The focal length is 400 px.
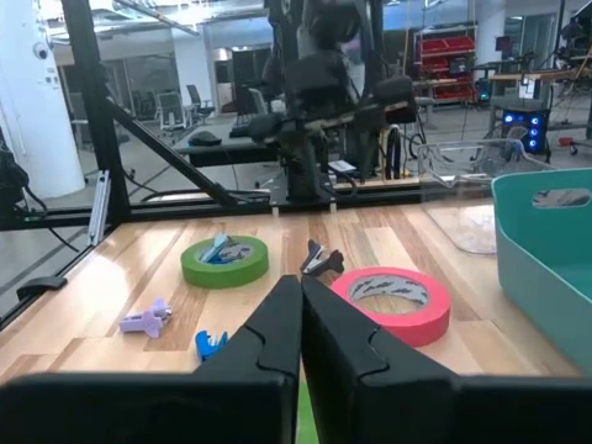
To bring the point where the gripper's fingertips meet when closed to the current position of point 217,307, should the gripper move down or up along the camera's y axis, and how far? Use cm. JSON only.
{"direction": "down", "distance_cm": 8.0}

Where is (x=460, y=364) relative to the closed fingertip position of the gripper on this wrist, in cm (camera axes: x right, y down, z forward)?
(13.8, 10.3, 24.3)

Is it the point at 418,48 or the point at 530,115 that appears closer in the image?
the point at 530,115

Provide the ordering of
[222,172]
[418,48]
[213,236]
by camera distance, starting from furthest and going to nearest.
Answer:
[418,48] > [222,172] > [213,236]

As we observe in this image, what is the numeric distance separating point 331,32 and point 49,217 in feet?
2.18

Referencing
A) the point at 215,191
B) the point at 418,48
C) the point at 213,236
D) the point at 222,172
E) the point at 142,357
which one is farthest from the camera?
the point at 418,48

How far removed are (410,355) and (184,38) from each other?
5.04 meters

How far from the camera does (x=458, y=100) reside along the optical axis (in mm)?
4784

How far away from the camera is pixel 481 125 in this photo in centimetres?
432.0

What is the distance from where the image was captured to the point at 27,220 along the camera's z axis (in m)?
0.76

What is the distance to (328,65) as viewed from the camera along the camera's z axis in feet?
1.33

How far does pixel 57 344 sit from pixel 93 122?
1.448 ft

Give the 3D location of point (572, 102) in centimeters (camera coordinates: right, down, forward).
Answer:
(288.1, -124.5, 441.5)

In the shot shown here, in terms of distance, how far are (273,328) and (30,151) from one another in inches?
167.51

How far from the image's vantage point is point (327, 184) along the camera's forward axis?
0.79 metres

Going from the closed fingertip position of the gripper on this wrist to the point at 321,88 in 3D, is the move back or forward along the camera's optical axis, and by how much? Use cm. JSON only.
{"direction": "forward", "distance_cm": 30.3}

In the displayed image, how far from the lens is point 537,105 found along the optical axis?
3.77 m

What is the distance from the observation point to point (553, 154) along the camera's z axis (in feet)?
12.65

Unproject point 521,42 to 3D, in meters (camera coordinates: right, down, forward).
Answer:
(2.422, -1.944, 4.526)

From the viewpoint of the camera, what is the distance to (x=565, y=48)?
3.93 metres

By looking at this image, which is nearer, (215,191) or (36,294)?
(36,294)

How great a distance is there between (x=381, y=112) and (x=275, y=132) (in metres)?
0.12

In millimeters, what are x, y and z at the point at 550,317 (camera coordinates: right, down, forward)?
(214, 81, 355)

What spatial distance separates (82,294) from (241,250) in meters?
0.22

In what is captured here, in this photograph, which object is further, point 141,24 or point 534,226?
point 141,24

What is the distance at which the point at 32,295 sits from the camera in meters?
0.51

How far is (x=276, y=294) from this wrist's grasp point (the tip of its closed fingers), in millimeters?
19
